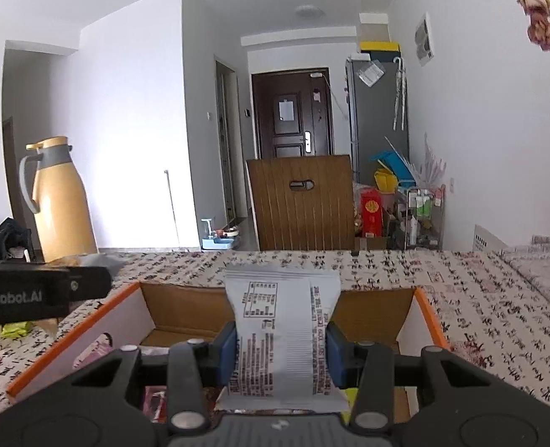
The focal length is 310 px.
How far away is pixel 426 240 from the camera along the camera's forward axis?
1883 millimetres

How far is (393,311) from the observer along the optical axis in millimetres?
296

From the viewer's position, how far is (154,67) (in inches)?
98.93

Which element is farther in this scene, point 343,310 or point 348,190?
point 348,190

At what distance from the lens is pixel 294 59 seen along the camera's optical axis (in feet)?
13.99

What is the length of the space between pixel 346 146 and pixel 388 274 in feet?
14.04

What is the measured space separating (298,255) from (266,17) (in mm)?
3929

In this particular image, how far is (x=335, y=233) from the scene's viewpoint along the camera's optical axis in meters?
1.16

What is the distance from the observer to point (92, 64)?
8.525ft

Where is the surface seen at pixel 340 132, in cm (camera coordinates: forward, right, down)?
(446.9, 96.3, -136.5)

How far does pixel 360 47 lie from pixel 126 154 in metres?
2.54

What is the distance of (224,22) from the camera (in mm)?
3423

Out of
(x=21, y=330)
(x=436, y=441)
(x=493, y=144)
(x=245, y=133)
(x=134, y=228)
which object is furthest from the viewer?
(x=245, y=133)

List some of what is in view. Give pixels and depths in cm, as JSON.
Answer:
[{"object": "white packet", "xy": [284, 330], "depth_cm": 12.3}, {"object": "open cardboard box", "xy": [363, 308], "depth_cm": 30.2}]

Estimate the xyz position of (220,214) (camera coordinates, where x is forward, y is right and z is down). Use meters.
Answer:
(3.447, -0.600, -0.107)

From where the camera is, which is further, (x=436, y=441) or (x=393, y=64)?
(x=393, y=64)

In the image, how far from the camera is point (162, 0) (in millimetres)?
2320

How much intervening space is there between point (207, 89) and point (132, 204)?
4.642 feet
